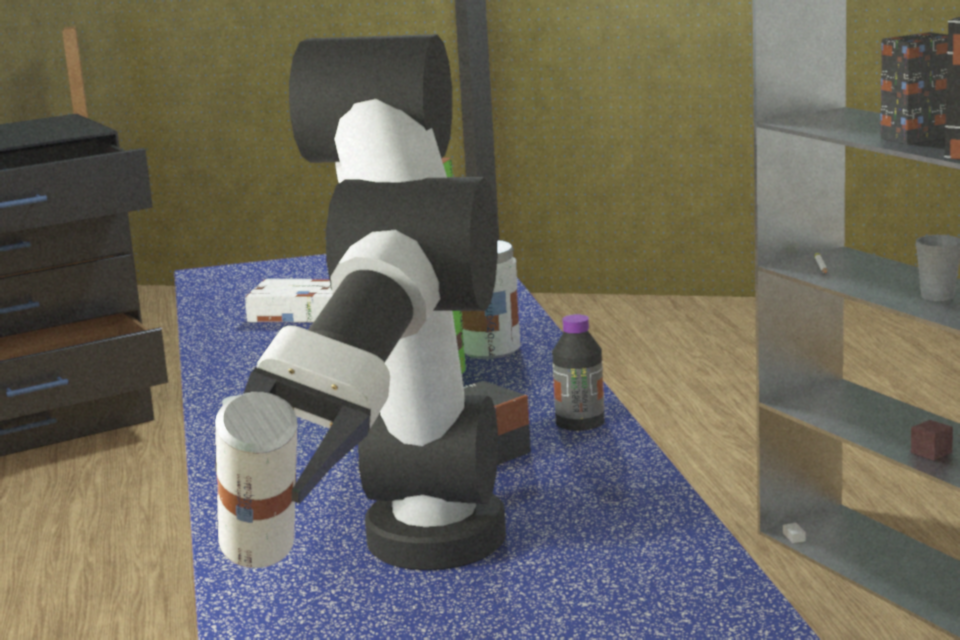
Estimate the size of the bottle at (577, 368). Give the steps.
True span ≈ 13.5 cm
Endpoints: (575, 315), (580, 430)
Apparent span = √((580 - 575)² + (430 - 315)²) = 115 px
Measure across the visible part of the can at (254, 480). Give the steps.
True span ≈ 5.1 cm
Endpoints: (218, 480), (295, 480)
Apparent span = 295 - 218 = 77 px
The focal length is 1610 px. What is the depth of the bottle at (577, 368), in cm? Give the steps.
Depth = focal length · true span / apparent span = 1610 · 13.5 / 115 = 189.0 cm
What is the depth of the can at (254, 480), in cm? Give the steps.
Depth = focal length · true span / apparent span = 1610 · 5.1 / 77 = 106.6 cm
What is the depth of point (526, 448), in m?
1.812
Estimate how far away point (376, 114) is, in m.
1.318
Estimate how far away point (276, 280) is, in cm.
242.8
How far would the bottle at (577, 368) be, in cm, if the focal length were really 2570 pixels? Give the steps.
Depth = focal length · true span / apparent span = 2570 · 13.5 / 115 = 301.7 cm
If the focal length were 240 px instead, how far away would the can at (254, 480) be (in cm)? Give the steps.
Depth = focal length · true span / apparent span = 240 · 5.1 / 77 = 15.9 cm
